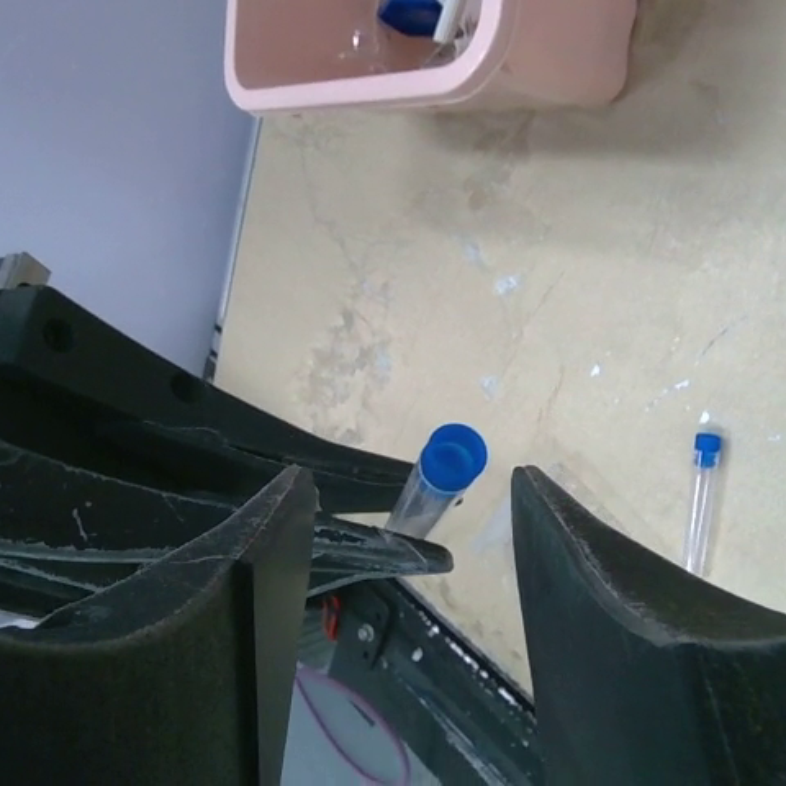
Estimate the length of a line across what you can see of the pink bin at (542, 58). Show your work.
Real size: about 23.0 cm
Edge pixels: (225, 57), (627, 57)
Size in pixels = 627 - 225 = 402 px
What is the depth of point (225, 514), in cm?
17.2
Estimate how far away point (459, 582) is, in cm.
52.5
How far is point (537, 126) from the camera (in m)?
0.44
